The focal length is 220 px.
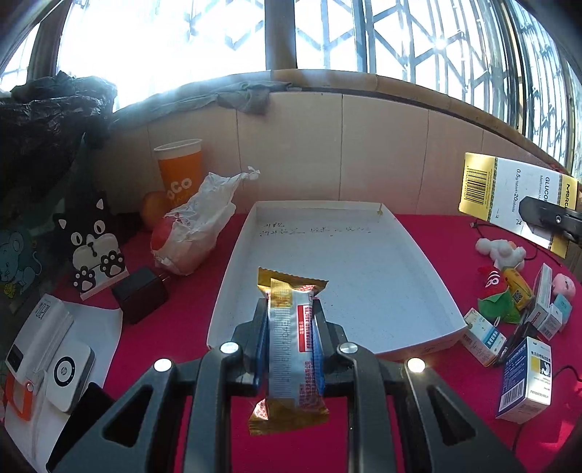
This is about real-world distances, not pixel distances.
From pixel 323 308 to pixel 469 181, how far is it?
0.673ft

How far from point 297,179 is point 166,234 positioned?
274 millimetres

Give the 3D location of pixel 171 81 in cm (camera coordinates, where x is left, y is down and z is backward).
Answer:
(32.6, -45.8, -43.4)

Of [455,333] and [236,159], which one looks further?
[236,159]

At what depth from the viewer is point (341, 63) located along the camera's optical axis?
425 mm

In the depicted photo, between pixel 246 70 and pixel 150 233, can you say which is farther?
pixel 246 70

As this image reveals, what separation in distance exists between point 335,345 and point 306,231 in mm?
323

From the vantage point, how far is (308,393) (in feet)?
0.262

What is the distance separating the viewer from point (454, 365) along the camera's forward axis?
16.5 cm

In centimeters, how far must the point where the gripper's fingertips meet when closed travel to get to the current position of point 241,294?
15.3

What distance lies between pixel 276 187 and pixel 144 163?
0.303 meters

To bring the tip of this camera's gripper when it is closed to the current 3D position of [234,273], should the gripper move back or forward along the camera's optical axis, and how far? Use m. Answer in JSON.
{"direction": "forward", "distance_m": 0.140}

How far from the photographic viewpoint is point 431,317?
0.224 metres

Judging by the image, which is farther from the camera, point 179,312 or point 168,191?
point 168,191

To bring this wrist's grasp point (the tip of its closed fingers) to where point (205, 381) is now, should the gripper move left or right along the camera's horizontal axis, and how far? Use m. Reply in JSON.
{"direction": "left", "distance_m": 0.026}

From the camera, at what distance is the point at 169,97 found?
1.109 ft

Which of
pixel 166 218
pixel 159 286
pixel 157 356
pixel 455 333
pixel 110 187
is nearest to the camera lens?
pixel 455 333

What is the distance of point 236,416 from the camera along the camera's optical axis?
0.146 metres

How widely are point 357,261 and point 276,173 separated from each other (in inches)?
9.15

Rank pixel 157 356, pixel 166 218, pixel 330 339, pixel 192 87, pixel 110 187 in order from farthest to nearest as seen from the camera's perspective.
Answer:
pixel 110 187
pixel 192 87
pixel 166 218
pixel 157 356
pixel 330 339

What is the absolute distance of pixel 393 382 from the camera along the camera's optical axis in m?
0.061

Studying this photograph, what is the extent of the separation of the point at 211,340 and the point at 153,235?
17.8 cm

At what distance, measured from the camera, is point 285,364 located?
88 millimetres

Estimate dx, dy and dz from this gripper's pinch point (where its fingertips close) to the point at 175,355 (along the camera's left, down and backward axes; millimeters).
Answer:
(118, 80, -63)

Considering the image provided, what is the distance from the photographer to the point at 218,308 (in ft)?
0.680

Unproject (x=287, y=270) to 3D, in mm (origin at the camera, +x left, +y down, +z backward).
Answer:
(1, 33, -309)

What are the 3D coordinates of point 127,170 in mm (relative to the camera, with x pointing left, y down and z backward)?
(370, -174, -395)
